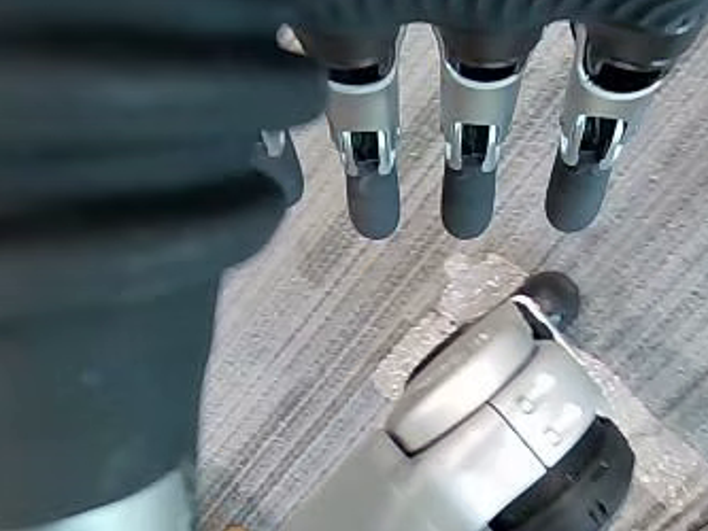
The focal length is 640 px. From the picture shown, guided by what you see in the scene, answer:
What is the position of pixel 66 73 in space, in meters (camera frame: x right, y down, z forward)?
(-0.020, -0.013, 0.050)

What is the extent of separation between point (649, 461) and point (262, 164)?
60.9 cm

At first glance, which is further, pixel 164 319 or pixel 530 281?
pixel 530 281

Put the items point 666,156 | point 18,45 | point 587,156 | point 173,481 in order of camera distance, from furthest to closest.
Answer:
point 666,156 → point 587,156 → point 173,481 → point 18,45

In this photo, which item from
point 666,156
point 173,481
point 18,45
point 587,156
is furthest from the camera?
point 666,156

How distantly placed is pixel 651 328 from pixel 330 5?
0.574m

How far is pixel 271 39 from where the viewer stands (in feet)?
0.213

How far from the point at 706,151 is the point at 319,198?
35.9cm

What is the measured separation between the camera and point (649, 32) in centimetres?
9.6

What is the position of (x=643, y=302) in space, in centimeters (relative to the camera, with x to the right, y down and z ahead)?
(26.7, 3.4, 57.3)

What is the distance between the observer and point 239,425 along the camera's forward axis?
68.0cm

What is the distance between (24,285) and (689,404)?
62.2 cm

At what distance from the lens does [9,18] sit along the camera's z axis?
1.88 inches

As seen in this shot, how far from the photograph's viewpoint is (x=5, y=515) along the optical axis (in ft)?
0.202

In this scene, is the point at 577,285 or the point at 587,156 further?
the point at 577,285

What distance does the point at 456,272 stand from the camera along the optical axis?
2.042 ft

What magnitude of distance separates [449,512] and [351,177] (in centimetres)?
15.2

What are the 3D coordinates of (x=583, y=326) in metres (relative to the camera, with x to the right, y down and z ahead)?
(0.217, 0.057, 0.587)

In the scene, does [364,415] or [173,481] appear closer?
[173,481]

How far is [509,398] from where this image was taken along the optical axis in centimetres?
27.4

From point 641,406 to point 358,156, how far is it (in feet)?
1.661

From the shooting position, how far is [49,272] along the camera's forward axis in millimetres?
53

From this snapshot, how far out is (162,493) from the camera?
0.228 ft
